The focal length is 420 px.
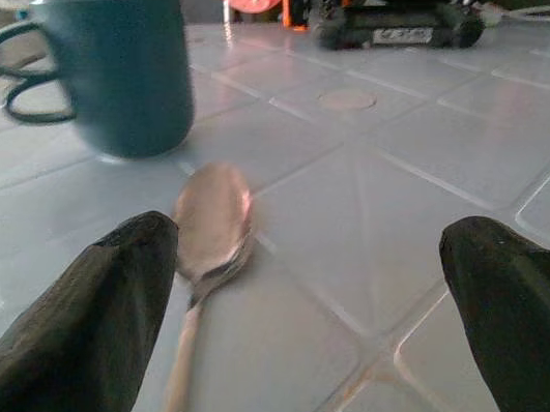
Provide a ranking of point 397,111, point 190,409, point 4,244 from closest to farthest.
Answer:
point 190,409 → point 4,244 → point 397,111

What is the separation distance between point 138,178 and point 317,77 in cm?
21.3

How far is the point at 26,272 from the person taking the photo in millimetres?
159

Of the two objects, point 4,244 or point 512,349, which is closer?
point 512,349

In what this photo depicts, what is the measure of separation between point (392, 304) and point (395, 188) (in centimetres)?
7.8

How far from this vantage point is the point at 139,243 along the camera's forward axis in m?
0.08

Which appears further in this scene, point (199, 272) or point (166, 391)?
point (199, 272)

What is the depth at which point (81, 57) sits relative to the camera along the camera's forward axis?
8.56 inches

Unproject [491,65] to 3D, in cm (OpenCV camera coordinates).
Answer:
(20.3, -13.2, 39.1)

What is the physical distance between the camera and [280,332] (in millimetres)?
133

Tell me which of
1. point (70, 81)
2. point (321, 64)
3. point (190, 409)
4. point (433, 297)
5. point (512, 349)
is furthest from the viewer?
point (321, 64)

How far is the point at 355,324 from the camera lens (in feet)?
0.44

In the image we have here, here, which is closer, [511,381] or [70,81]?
[511,381]

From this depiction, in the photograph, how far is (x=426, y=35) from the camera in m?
0.45

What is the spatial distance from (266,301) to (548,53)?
0.44 meters

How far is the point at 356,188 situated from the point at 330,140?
0.06 metres

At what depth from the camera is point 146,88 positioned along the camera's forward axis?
23.6 cm

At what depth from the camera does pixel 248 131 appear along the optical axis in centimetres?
26.7

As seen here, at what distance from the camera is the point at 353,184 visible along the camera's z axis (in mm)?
208

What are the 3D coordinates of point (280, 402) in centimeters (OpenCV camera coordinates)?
(0.1, 5.3, 11.3)

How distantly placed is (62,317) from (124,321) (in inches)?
0.47

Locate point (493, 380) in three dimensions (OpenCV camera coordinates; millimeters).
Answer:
(42, 33, 79)

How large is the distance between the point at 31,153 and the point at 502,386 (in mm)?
264
